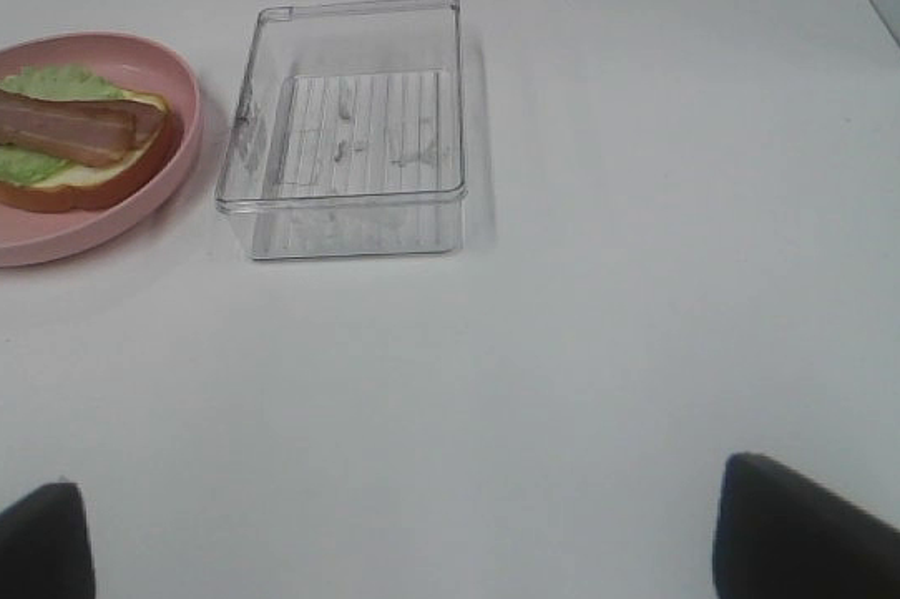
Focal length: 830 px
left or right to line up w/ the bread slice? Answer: left
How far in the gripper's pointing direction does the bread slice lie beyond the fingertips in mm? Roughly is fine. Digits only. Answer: 382
